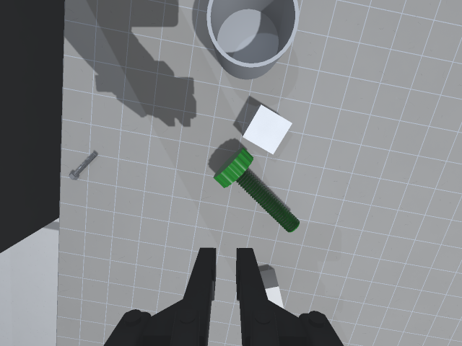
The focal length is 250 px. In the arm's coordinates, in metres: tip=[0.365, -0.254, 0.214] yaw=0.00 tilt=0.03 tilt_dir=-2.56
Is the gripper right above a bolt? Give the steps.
Bolt: pixel (254, 188)
Going straight down, the gripper lands at: (230, 177)
Offset right in the picture ~ 0.027 m
Offset up in the picture ~ -0.016 m
Picture right, in the arm's axes = (cos(yaw), sin(yaw)) = (cos(0.00), sin(0.00)) = (1.000, 0.000)
Picture up, in the arm's axes = (-sin(yaw), cos(yaw)) = (0.000, 1.000)
Move = offset right * picture right + offset up * picture up = 0.027 * (1.000, 0.000) + (-0.016) * (0.000, 1.000) = (0.027, -0.016) m
Goal = tip + move = (0.365, -0.254) + (0.027, -0.016) = (0.392, -0.270) m
Distance to move = sqrt(0.027**2 + (-0.016)**2) = 0.031 m
Lined up (within 0.02 m)? 0.031 >= 0.02, so no
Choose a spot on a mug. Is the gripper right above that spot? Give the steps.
Mug: pixel (251, 34)
Going straight down, the gripper lands at: (230, 177)
Offset right in the picture ~ 0.019 m
Offset up in the picture ~ 0.147 m
Picture right, in the arm's axes = (cos(yaw), sin(yaw)) = (cos(0.00), sin(0.00)) = (1.000, 0.000)
Picture up, in the arm's axes = (-sin(yaw), cos(yaw)) = (0.000, 1.000)
Move = offset right * picture right + offset up * picture up = 0.019 * (1.000, 0.000) + 0.147 * (0.000, 1.000) = (0.019, 0.147) m
Goal = tip + move = (0.365, -0.254) + (0.019, 0.147) = (0.384, -0.107) m
Distance to move = sqrt(0.019**2 + 0.147**2) = 0.148 m
Lined up (within 0.02 m)? 0.148 >= 0.02, so no
